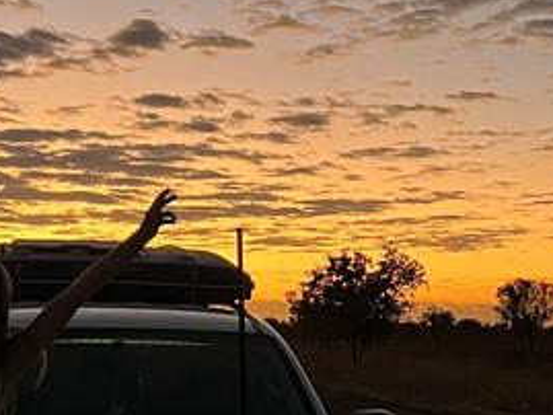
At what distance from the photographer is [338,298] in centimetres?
5307

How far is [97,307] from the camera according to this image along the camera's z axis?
5297 millimetres

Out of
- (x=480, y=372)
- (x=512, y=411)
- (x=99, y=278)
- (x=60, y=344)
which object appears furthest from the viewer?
(x=480, y=372)

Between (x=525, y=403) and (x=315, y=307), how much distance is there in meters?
22.9

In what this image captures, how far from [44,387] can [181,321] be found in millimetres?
602

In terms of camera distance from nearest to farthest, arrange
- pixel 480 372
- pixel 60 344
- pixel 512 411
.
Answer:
1. pixel 60 344
2. pixel 512 411
3. pixel 480 372

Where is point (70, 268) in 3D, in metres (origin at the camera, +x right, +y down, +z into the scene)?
(-0.84, 0.25, 5.51)

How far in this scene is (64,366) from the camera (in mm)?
4709

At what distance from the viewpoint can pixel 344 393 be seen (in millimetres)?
35558

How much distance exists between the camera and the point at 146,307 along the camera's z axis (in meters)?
5.40

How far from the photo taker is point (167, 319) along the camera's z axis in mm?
4975

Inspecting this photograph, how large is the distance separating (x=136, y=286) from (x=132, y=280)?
5 cm

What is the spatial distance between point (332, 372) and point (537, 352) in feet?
95.7

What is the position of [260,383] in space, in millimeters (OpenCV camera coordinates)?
(-61, 651, 4959)

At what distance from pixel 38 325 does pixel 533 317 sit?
7126 centimetres

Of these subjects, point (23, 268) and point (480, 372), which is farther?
point (480, 372)

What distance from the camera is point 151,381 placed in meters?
4.75

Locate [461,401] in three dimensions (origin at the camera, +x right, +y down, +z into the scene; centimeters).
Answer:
(462, 485, 3337)

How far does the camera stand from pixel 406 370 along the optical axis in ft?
145

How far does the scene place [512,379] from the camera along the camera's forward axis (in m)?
36.8

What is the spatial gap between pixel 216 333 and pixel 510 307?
69.5m

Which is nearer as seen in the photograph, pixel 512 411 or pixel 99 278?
pixel 99 278

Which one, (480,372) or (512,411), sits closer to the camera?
(512,411)
